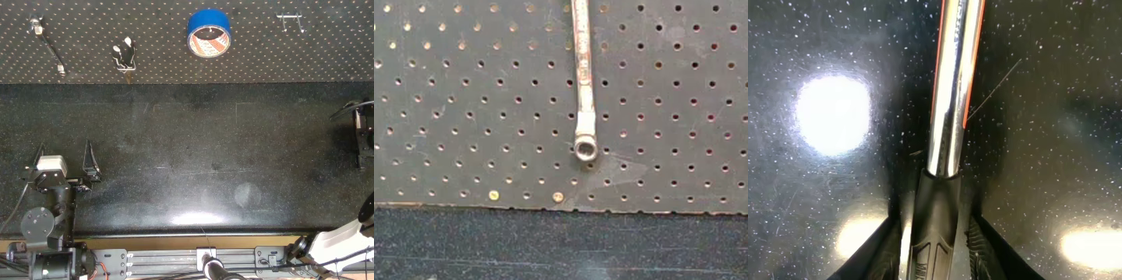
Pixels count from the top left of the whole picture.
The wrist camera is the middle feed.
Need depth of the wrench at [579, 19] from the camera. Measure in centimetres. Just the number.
30.1
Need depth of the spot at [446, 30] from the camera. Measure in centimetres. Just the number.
33.5
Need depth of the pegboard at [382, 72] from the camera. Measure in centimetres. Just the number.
35.7
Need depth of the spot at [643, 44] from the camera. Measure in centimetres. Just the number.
30.6
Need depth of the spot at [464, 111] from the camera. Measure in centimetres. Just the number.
35.3
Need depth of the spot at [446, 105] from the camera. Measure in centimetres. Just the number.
35.4
